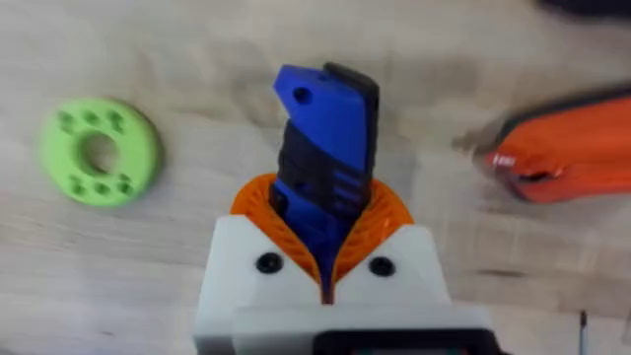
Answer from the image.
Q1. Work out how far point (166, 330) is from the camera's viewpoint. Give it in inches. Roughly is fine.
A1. That's 14 inches.

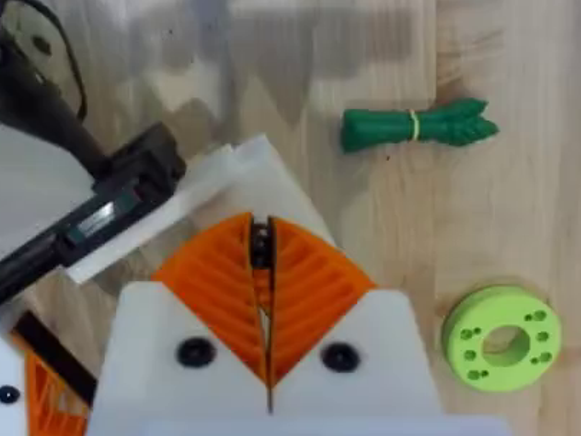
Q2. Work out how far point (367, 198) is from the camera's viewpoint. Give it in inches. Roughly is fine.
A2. That's 15 inches.

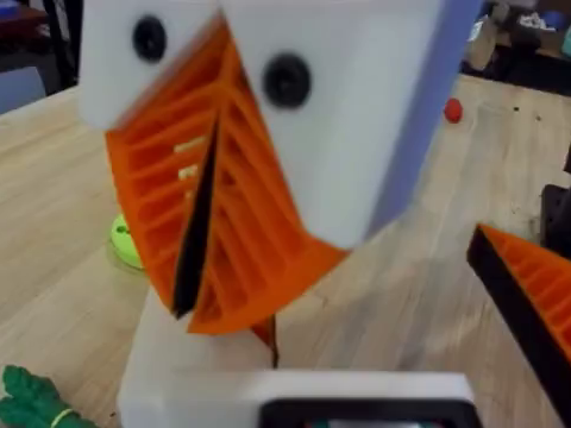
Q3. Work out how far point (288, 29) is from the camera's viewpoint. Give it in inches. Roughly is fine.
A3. That's 4 inches.

